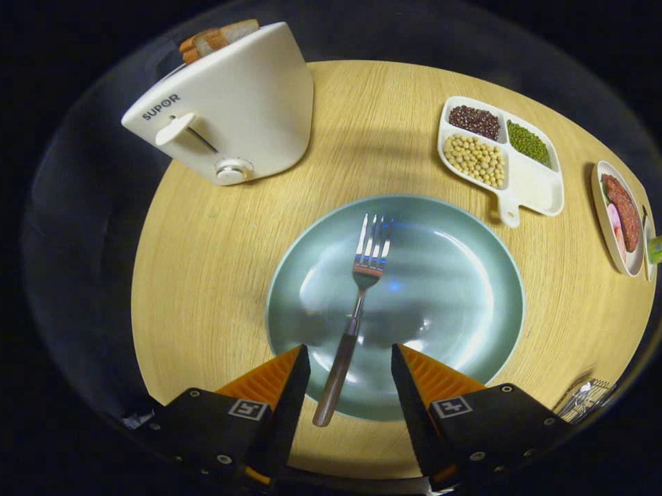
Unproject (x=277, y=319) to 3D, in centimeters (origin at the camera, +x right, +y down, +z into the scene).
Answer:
(-4.3, 6.4, 16.5)

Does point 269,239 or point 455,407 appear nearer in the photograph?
point 455,407

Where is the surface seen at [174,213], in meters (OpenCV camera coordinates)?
(-0.209, -0.054, 0.245)

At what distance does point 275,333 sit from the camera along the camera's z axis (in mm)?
161

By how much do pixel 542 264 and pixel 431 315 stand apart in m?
0.14

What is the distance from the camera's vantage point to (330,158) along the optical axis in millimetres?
218

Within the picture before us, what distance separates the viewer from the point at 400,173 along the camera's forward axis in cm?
20.1

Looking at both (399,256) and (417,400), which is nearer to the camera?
(417,400)

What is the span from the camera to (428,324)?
16.2 centimetres

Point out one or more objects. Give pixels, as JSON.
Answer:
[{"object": "wire holder", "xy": [585, 398]}]

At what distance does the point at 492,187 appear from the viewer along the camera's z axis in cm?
16.7

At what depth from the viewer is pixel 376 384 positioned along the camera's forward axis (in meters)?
0.16

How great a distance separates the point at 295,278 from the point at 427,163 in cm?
17.8

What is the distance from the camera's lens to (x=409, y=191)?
19.5 centimetres

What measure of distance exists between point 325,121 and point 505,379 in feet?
1.27

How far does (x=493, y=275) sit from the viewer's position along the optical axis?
0.493 ft

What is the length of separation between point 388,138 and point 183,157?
0.20m

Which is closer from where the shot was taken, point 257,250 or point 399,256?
point 399,256
